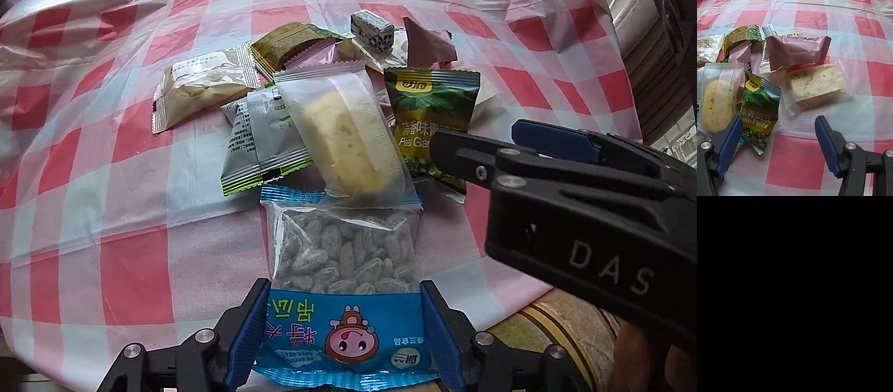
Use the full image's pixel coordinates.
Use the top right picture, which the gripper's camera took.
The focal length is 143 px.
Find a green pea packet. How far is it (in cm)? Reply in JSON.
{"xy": [759, 113], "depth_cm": 12.6}
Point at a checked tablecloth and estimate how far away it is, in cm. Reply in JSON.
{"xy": [823, 13], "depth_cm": 23.8}
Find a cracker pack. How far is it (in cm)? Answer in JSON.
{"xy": [816, 83], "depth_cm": 15.3}
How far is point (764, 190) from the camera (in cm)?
11.3
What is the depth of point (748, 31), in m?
0.20
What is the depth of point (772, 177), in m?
0.12
